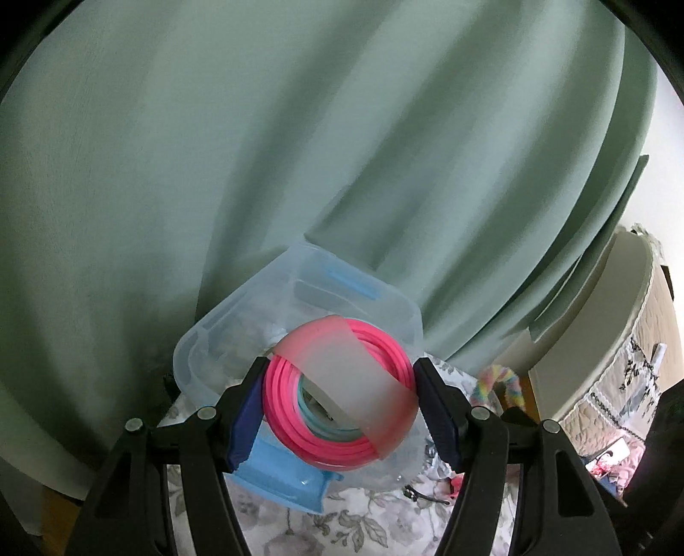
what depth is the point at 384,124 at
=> It's roughly 34.3 centimetres from the lens.
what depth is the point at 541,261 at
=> It's roughly 39.0 centimetres from the lens.
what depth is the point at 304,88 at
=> It's roughly 27.2 centimetres from the lens.
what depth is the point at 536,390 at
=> It's roughly 44.2 centimetres from the lens.
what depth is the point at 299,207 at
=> It's roughly 39.3 centimetres from the lens.
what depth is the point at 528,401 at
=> It's roughly 44.8 centimetres from the lens.
